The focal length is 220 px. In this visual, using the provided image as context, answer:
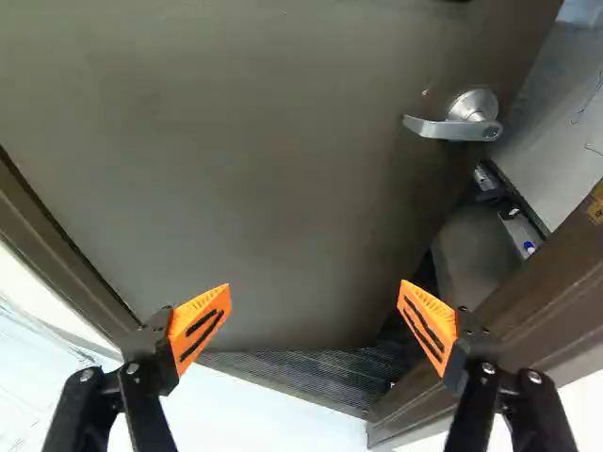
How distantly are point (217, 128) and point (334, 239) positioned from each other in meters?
0.33

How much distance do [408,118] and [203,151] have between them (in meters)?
0.34

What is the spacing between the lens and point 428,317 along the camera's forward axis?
0.448ft

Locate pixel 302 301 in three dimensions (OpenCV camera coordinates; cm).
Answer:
(-2.2, 21.3, 72.5)

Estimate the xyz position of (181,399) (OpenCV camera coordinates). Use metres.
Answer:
(-0.491, 0.628, 0.849)

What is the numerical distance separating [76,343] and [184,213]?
84.4cm

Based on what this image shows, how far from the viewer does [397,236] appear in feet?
1.77

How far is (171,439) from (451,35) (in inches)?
18.29

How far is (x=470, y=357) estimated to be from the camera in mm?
108

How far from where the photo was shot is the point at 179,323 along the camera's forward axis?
12.7 cm

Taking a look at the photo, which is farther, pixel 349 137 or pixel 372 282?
pixel 372 282

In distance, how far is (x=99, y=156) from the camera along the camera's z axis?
1.253ft

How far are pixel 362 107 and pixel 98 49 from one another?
36.8 cm

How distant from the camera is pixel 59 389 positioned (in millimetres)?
835

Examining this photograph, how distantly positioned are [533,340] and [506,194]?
28.49 inches

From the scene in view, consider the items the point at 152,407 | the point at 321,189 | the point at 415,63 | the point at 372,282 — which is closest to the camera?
the point at 152,407

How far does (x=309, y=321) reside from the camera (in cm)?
81.9

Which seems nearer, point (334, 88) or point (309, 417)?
point (334, 88)

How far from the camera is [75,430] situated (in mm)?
77

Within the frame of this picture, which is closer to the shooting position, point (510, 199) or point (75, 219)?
point (75, 219)

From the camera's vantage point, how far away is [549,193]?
2.110 feet

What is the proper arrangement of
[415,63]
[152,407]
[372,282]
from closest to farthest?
1. [152,407]
2. [415,63]
3. [372,282]

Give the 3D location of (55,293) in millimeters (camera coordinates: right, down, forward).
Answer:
(-635, 143, 542)
